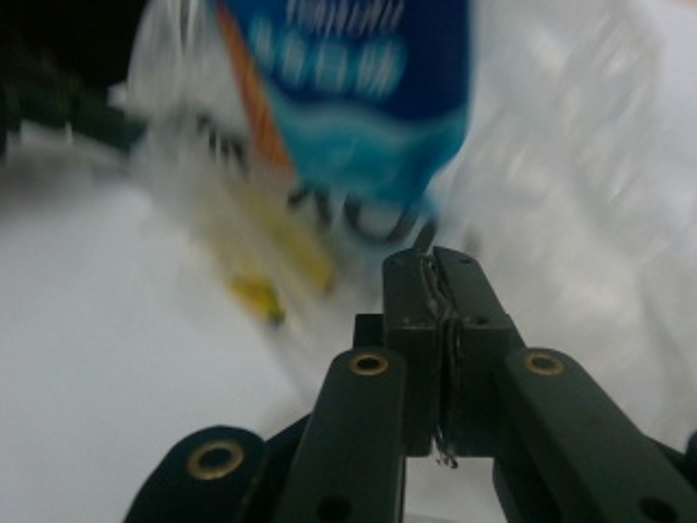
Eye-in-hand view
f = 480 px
Q1. Tell me how far it is between the spot at (362, 99) and the spot at (192, 236). I need it in cm. Roughly is fine. Format: JSON
A1. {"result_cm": 14}

Q2. How much farther from the camera is the spot at (33, 147) than the spot at (181, 227), in cm? Roughly is fine. Format: JSON
A2. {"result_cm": 7}

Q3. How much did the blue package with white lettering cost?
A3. The photo doesn't show a price, so I can't tell how much it cost.

Q4. Estimate the distance from the camera to the spot at (277, 123). I need it in cm. Roughly is fine. Format: JSON
A4. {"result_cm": 18}

Q5. Which sits in front relative to the camera, the spot at (362, 99) or the spot at (192, 236)? Format: JSON
A5. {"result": "spot at (362, 99)"}

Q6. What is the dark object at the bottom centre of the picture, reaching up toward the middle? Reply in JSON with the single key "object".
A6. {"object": "robot gripper"}

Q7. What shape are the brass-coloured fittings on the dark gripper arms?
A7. They are round, like small rings.

